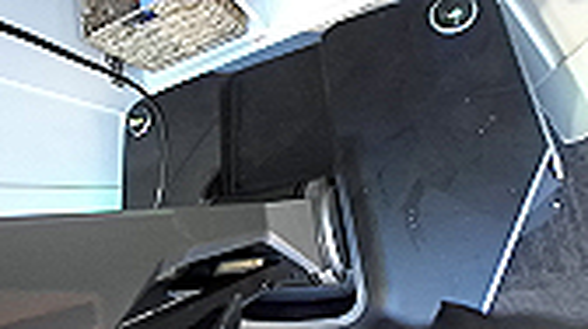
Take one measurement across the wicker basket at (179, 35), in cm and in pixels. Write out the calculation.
Actual span ~ 32.2 cm
Edge pixels: (85, 35), (236, 35)
Span in pixels = 236 - 85 = 151 px
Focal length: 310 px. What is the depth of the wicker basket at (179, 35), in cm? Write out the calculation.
Depth = focal length * actual span / span in pixels = 310 * 32.2 / 151 = 66.1 cm
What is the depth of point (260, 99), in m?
0.541
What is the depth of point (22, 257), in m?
0.097
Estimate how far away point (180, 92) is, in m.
0.571
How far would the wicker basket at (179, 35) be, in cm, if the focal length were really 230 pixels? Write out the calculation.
Depth = focal length * actual span / span in pixels = 230 * 32.2 / 151 = 49.0 cm
